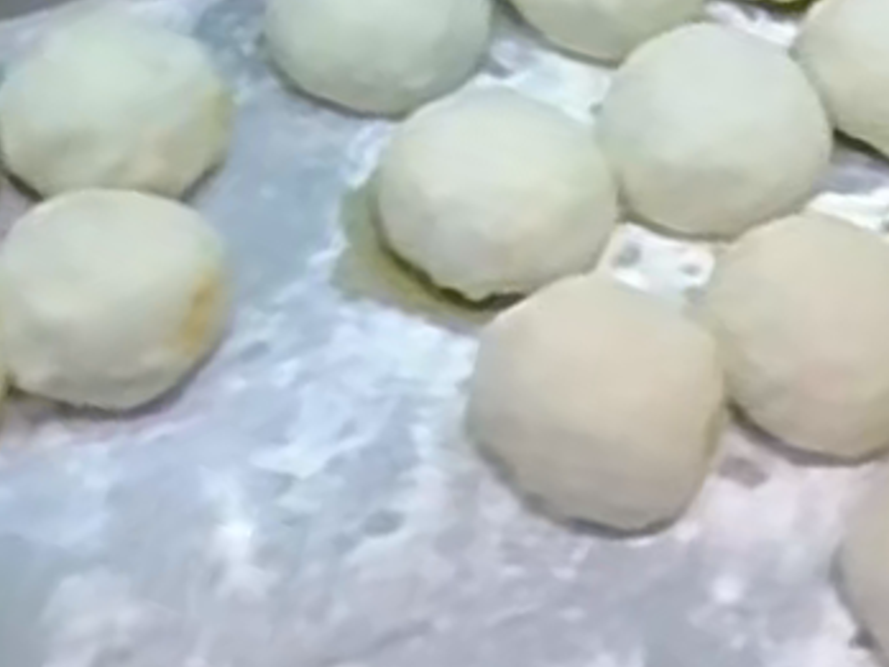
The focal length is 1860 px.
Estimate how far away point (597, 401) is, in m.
0.526
